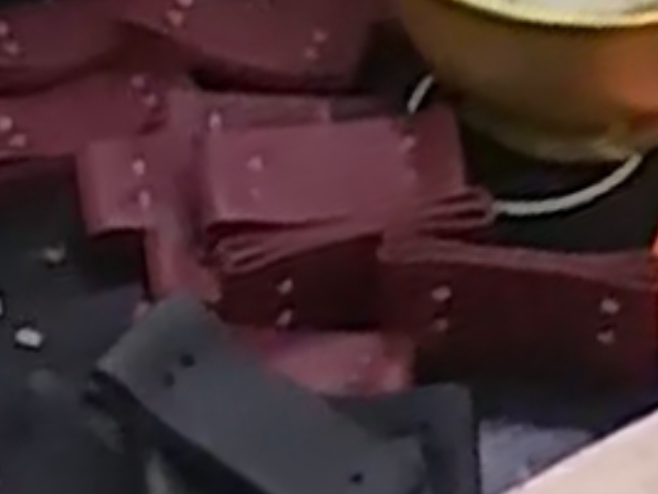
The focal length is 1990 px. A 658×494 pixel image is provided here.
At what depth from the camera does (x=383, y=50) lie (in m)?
0.526

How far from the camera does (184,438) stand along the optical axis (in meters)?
0.367

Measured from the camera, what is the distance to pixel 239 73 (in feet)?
1.738

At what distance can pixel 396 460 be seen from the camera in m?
0.386

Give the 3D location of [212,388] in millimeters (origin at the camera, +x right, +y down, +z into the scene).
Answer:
(-22, 26, 374)

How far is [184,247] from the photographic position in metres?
0.468

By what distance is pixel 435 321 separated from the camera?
0.443 meters

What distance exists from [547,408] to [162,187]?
109mm

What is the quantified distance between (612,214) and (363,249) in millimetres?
82

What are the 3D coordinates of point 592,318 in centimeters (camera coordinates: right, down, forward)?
(5.8, 1.6, 43.5)

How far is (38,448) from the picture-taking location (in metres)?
0.376

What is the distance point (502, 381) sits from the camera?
451 millimetres

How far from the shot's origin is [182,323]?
37.5cm

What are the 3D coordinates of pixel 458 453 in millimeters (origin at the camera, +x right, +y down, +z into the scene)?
(26, 41, 398)

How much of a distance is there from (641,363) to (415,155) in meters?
0.076

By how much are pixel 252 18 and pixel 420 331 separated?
0.129 metres

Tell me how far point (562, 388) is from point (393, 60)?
4.60 inches
